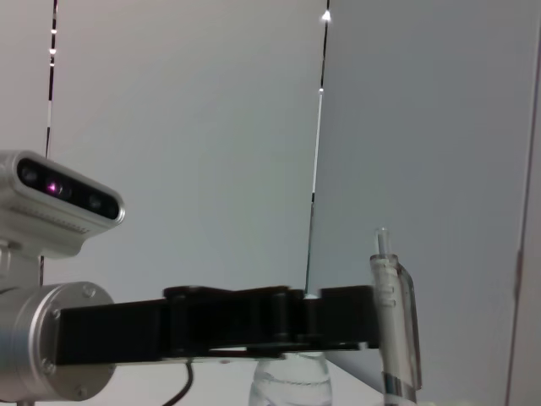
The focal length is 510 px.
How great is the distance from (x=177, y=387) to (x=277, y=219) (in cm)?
30.4

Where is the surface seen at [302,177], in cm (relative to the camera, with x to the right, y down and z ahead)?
(4.2, -4.4, 83.0)

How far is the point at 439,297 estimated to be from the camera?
0.58 metres

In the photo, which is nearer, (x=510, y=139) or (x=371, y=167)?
(x=510, y=139)

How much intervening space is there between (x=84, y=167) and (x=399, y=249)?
0.43 meters

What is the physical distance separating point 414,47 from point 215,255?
15.95 inches

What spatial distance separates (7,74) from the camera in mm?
631

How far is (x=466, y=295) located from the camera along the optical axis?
0.55 meters

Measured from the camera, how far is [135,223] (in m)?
0.73

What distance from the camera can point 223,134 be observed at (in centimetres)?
76.5

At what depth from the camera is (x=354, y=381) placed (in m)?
0.69

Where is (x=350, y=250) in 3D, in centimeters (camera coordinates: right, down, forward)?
(10.8, 6.8, 74.4)

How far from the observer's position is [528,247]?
482 millimetres

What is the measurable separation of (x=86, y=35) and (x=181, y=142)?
18.3 cm

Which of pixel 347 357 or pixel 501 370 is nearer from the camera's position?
pixel 501 370

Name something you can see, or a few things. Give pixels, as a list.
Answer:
- pen (394, 312)

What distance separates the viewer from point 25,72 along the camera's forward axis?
2.101ft

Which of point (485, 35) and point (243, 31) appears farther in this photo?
point (243, 31)
